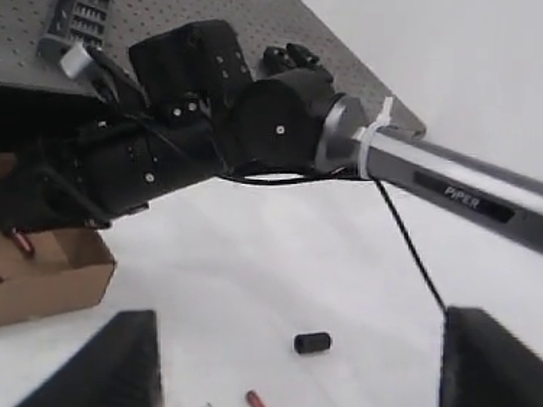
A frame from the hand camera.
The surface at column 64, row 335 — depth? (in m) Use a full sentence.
The surface at column 64, row 335 appears at a camera distance of 0.57 m.
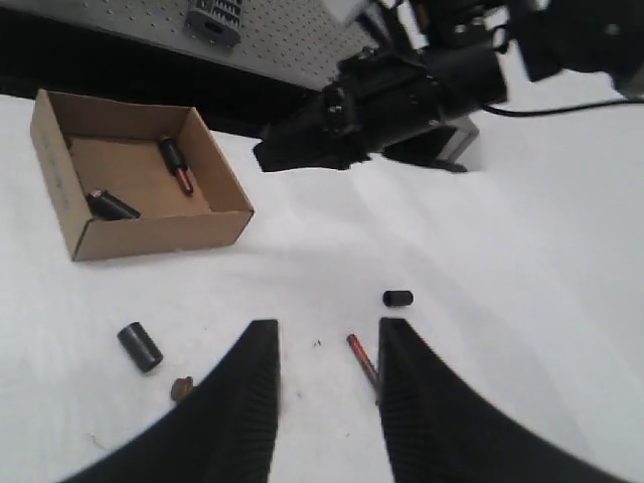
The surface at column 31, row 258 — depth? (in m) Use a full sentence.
The surface at column 31, row 258 appears at a camera distance of 0.37 m.
